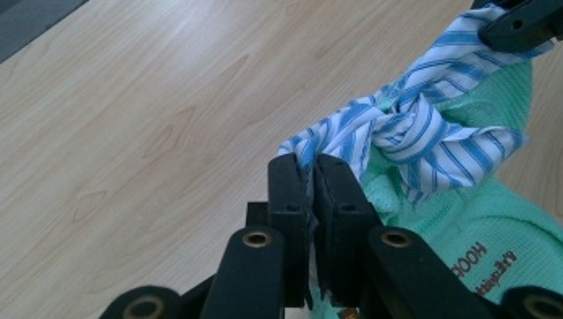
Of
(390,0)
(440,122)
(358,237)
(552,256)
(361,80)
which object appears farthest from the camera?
(390,0)

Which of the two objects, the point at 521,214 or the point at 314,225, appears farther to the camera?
the point at 521,214

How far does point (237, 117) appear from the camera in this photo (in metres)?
0.294

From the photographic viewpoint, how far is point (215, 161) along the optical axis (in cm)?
27.6

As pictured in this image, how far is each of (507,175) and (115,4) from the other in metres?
0.392

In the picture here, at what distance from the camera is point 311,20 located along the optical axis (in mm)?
342

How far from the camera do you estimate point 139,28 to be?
1.122ft

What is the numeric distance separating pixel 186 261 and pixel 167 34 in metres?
0.220

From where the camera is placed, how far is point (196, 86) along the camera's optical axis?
1.012ft

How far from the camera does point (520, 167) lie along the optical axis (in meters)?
0.268

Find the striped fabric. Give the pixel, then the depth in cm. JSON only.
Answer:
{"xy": [419, 131], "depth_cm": 10.6}

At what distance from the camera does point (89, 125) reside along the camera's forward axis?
0.959 ft

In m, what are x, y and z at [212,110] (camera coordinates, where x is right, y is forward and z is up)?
(-0.059, 0.297, 0.041)

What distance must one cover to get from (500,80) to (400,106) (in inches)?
2.26

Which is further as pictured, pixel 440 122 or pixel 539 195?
pixel 539 195

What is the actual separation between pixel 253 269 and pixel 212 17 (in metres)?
0.333

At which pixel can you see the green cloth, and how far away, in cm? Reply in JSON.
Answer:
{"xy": [492, 237], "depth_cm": 23.0}

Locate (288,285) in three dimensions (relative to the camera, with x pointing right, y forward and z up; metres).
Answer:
(0.002, 0.078, -0.028)

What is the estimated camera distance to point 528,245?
0.230 meters
